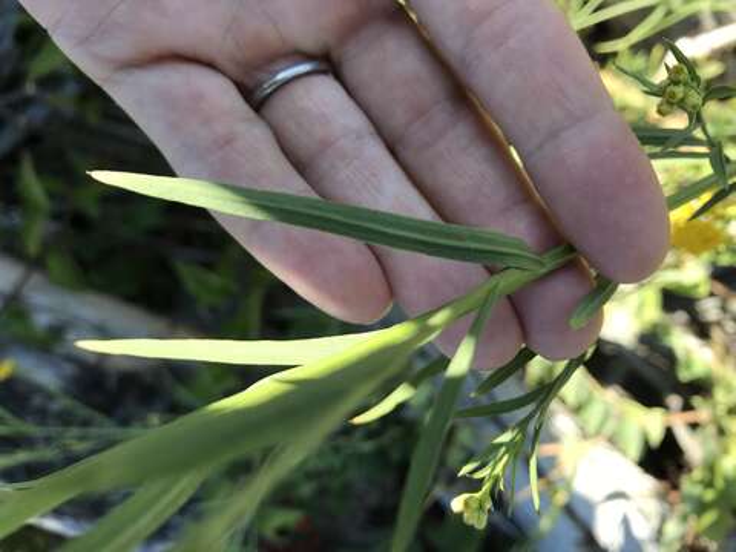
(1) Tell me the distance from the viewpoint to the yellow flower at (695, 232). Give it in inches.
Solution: 14.6
